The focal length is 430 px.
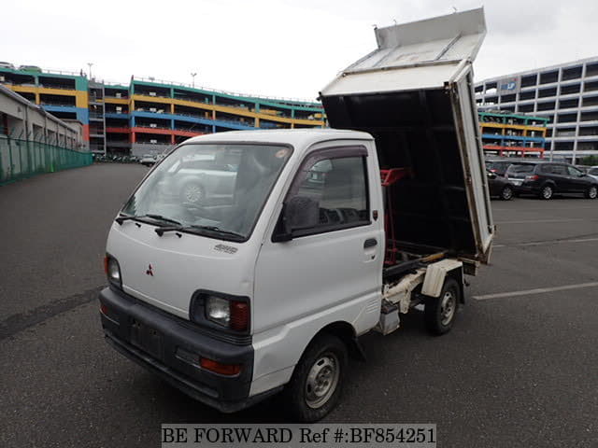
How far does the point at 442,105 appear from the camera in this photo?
158 inches

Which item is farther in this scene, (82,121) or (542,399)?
(82,121)

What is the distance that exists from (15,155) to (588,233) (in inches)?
884

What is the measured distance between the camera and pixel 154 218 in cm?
308

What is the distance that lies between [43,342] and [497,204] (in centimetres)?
1751

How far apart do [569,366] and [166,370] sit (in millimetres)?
3700

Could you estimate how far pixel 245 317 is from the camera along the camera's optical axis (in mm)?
2430

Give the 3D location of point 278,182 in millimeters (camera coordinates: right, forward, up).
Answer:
(-126, 2674, 261)

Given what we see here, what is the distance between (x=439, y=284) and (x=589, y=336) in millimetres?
2013

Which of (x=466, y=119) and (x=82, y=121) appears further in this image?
(x=82, y=121)

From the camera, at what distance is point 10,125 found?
26719 mm

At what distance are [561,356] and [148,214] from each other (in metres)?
4.15

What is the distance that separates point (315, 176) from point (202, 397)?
5.21ft

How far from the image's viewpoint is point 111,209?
40.9ft

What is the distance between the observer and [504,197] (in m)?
19.6

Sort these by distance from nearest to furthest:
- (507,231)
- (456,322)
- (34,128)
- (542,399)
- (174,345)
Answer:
(174,345) → (542,399) → (456,322) → (507,231) → (34,128)

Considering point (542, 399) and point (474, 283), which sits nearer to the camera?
point (542, 399)

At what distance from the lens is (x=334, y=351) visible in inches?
122

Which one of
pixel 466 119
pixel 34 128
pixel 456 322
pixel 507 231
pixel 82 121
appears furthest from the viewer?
pixel 82 121

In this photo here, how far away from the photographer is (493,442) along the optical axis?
291cm

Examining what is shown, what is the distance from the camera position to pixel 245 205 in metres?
2.72

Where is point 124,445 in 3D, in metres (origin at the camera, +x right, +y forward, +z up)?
(-1.12, 2.74, -1.43)

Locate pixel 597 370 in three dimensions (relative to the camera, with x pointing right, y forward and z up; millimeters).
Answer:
(2821, 4023, -1382)
